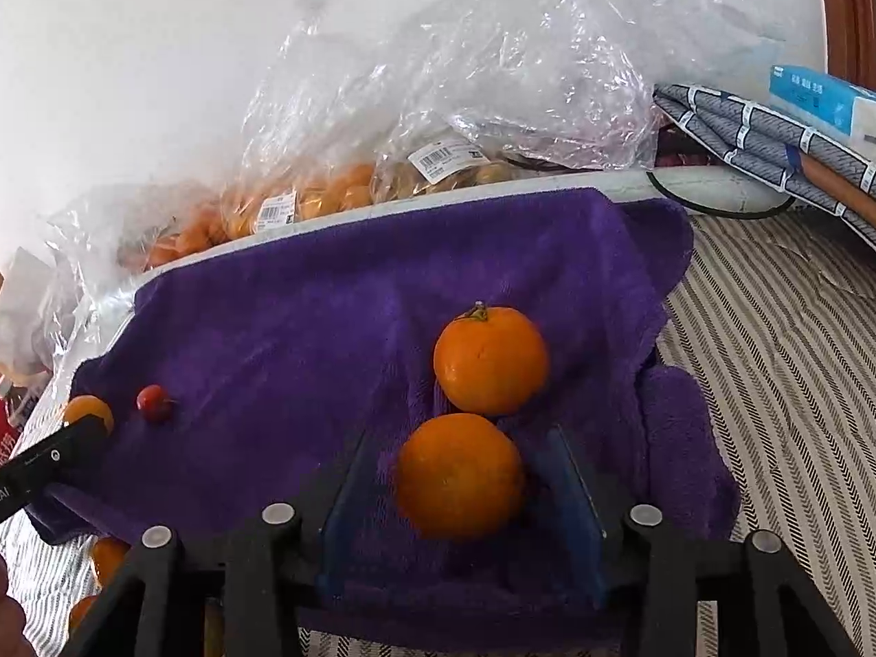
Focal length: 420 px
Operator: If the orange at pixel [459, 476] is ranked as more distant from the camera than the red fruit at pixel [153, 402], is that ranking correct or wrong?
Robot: Wrong
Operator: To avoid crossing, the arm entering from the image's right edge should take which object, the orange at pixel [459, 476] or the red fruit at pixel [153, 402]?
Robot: The orange
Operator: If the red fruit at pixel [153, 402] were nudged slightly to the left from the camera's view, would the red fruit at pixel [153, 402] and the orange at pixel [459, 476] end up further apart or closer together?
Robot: Further apart
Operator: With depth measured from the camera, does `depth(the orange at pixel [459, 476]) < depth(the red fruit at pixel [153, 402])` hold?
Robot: Yes
